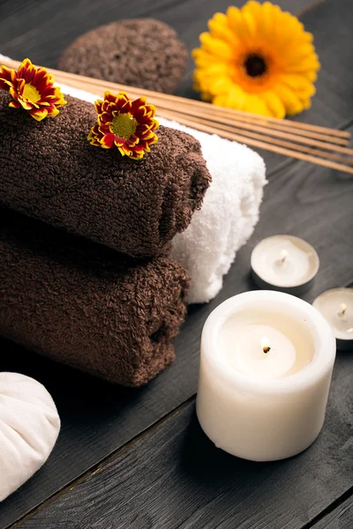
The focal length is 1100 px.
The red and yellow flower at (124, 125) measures 39 mm across.
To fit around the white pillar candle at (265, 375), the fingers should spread 74 mm.
